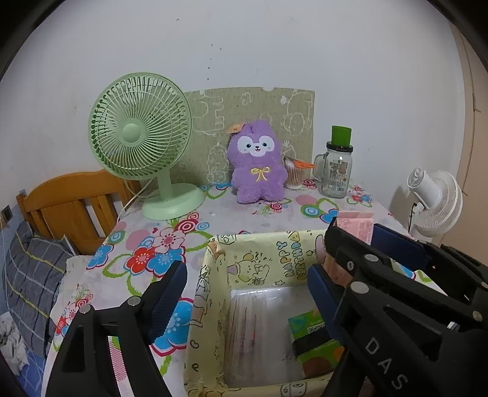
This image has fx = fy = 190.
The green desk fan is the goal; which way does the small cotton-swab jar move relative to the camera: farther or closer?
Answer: closer
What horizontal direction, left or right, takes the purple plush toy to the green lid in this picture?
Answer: right
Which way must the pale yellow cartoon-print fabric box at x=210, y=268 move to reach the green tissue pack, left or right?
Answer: right
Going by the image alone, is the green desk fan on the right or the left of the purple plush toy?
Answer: left
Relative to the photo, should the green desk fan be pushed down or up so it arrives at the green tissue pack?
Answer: down
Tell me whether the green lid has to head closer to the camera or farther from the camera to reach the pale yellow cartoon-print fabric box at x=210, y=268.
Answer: closer
